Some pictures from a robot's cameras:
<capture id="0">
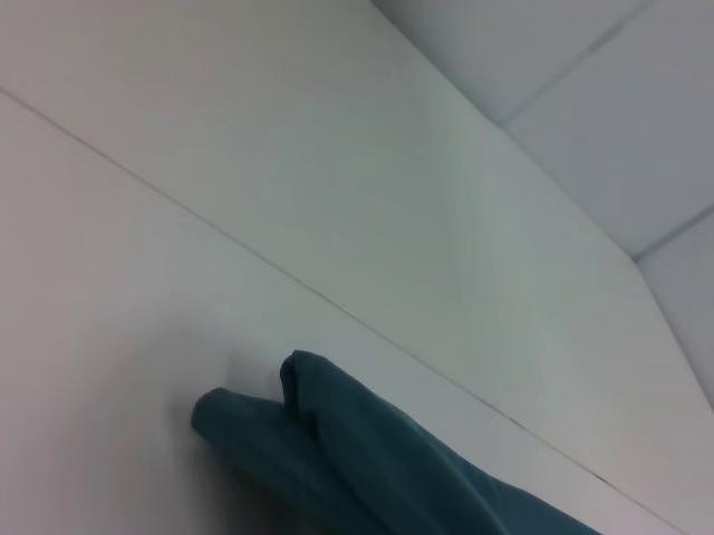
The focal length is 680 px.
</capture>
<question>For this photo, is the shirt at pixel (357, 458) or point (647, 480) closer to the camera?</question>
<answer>The shirt at pixel (357, 458) is closer to the camera.</answer>
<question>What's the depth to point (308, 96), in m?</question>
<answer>The camera is 0.517 m from point (308, 96).</answer>
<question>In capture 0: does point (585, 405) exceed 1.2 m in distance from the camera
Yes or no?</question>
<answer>no</answer>
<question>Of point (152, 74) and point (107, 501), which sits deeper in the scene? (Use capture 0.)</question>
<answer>Point (152, 74).</answer>
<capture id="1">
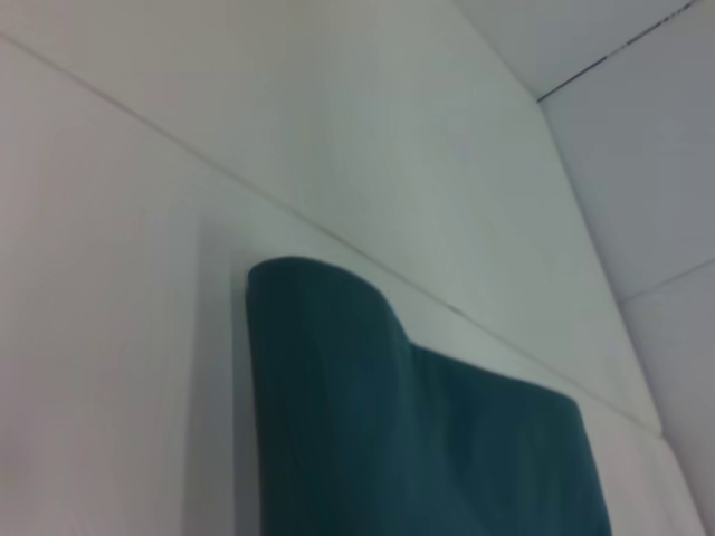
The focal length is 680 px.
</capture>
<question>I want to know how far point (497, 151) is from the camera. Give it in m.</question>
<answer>0.788 m.</answer>
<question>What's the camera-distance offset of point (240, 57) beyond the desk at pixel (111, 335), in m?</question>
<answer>0.170 m.</answer>
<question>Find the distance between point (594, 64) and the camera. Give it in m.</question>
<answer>Roughly 1.070 m from the viewpoint.</answer>
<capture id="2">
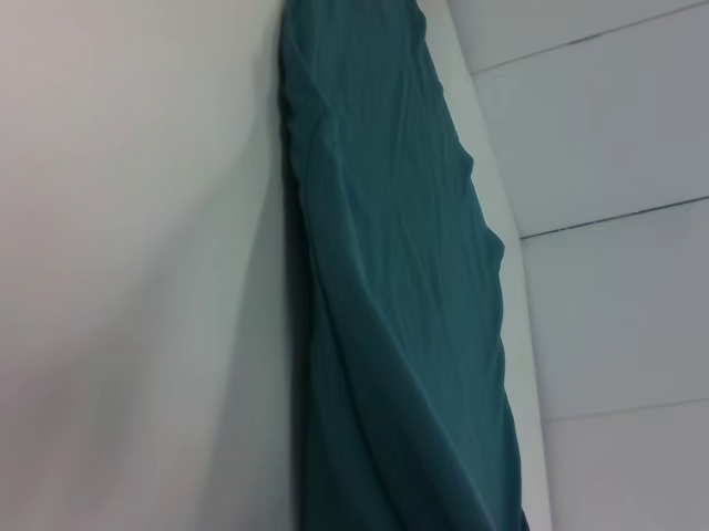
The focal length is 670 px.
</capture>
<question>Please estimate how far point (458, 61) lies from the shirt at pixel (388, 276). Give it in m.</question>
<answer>I'd say 0.620 m.</answer>
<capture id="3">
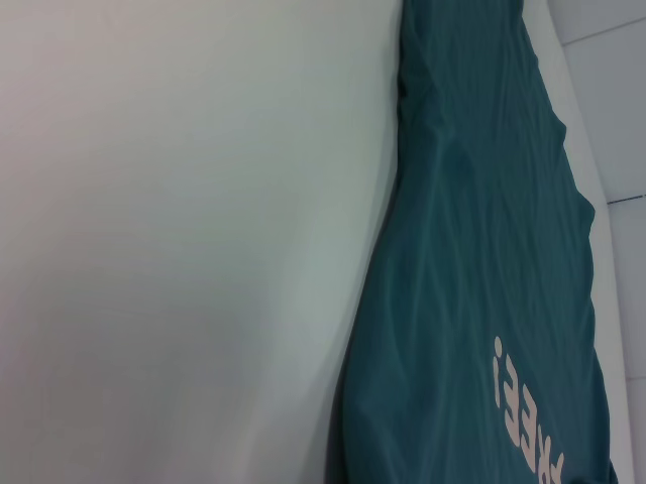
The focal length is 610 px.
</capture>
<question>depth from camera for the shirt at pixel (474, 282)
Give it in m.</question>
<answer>About 0.373 m.</answer>
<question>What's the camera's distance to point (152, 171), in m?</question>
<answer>0.167 m.</answer>
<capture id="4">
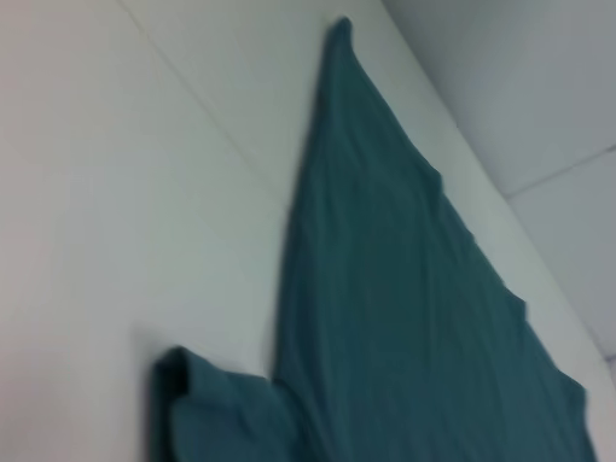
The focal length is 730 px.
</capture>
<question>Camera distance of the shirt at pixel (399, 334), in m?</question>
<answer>Roughly 0.471 m.</answer>
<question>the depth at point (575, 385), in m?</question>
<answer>Roughly 0.831 m from the viewpoint.</answer>
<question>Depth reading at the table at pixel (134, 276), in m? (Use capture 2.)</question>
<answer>It's roughly 0.206 m from the lens.</answer>
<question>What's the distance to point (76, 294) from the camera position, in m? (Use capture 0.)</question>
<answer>0.251 m or so.</answer>
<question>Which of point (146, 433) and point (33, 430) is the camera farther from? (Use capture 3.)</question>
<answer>Point (146, 433) is further.</answer>
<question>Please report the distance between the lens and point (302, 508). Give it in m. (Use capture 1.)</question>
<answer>It's 0.245 m away.</answer>
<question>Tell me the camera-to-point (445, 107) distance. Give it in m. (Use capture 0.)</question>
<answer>Depth: 0.807 m.</answer>
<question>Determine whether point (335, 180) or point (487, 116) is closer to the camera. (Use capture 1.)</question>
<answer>point (335, 180)</answer>
